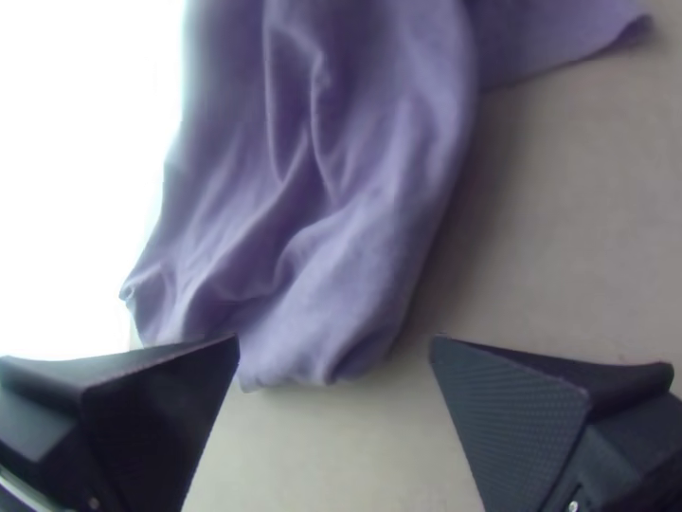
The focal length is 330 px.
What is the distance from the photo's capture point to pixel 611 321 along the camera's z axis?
0.306 ft

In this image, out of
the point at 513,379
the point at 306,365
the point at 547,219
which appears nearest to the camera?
the point at 513,379

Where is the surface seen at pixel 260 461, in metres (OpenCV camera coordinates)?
(-0.056, 0.145, 0.193)

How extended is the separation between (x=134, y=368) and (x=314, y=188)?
142mm

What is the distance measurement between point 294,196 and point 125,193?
45.1 cm

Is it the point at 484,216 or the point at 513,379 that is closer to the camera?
the point at 513,379

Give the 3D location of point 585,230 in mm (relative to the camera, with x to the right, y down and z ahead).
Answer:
(99, -11, 104)

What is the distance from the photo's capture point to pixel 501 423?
0.07 meters

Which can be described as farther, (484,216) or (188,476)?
(484,216)

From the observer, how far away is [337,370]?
0.457 ft

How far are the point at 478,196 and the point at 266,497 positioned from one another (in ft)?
0.78

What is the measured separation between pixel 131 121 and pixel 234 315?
0.47 metres

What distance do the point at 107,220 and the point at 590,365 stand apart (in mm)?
608

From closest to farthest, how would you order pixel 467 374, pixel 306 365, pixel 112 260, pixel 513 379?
pixel 513 379 < pixel 467 374 < pixel 306 365 < pixel 112 260

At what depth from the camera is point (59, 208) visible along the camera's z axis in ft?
1.26

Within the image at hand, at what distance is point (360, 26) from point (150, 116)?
0.49 m

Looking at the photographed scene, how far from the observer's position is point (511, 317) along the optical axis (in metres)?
0.12

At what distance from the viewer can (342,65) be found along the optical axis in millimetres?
153

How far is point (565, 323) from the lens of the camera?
0.11m

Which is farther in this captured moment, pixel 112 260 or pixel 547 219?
pixel 112 260

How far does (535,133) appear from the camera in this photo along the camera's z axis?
0.12 m

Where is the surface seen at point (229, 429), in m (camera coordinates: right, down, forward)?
(-0.085, 0.133, 0.217)

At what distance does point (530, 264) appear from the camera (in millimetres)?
117
